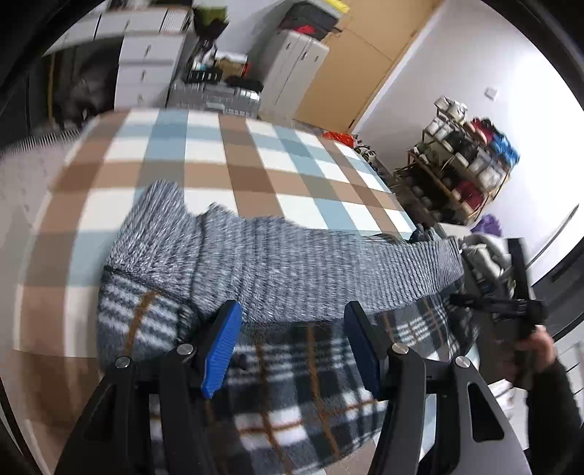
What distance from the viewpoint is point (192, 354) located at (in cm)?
7.4

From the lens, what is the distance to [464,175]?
3.457 ft

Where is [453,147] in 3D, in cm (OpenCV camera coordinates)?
(98.5, -63.3, 103.0)

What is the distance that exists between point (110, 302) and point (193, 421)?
85mm

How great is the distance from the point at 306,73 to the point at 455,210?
123.5 cm

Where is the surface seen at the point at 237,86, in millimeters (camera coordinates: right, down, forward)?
(-254, -772, 846)

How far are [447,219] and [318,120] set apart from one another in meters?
1.411

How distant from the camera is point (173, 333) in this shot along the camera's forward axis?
101 millimetres

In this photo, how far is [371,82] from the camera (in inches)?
62.10

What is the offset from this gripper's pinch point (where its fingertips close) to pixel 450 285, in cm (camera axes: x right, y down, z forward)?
(22.1, 1.3, 12.8)

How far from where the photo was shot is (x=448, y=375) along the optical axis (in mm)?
60

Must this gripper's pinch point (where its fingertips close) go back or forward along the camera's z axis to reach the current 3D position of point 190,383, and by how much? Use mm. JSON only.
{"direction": "back", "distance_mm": 68}

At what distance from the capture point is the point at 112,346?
7.9cm

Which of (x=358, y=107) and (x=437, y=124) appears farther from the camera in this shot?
(x=358, y=107)

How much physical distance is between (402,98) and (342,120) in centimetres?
63.1

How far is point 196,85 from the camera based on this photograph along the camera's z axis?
75.0 centimetres

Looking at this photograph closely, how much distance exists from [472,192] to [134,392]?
60.88 inches

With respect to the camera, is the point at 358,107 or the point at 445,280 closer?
the point at 445,280

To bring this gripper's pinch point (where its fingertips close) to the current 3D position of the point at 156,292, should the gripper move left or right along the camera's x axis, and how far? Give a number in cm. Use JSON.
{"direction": "left", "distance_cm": 7.3}

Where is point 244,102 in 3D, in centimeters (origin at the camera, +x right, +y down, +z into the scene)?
(-22.4, -70.0, 89.5)

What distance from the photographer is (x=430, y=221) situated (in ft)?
4.263

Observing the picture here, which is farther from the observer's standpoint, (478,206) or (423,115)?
(423,115)

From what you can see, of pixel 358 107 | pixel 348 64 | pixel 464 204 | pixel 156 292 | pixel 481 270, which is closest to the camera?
pixel 156 292

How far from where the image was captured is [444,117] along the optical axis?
105.7 cm

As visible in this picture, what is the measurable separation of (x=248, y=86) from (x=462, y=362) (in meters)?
1.193

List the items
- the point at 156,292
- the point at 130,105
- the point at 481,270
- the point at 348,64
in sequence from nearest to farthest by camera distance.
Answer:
the point at 156,292 < the point at 481,270 < the point at 130,105 < the point at 348,64

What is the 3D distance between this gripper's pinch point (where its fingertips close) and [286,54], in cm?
135.5
